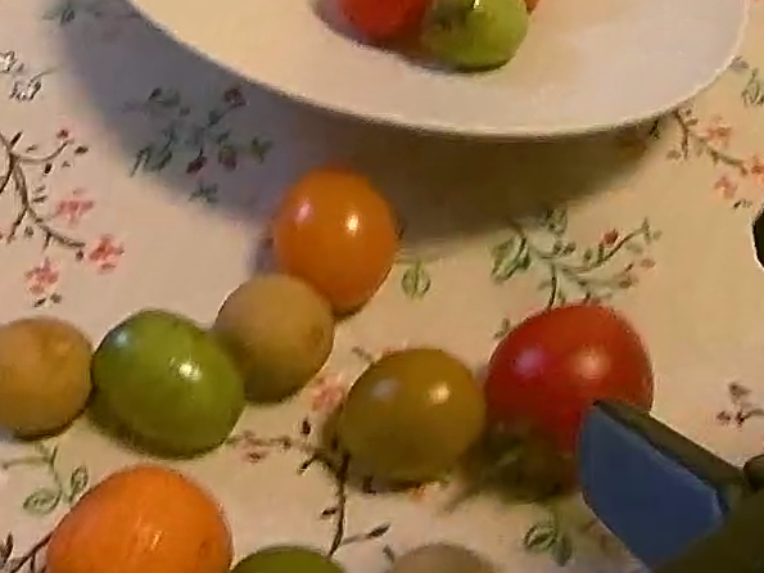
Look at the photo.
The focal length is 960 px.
Prompt: If the camera had to face away from the green fruit at (168, 382), which way would it rotate, left or right?
Response: right

Prompt: If the green fruit at (168, 382) slides left in the image, does the sideways gap between it and the orange tomato at (333, 225) get smaller?
Response: no

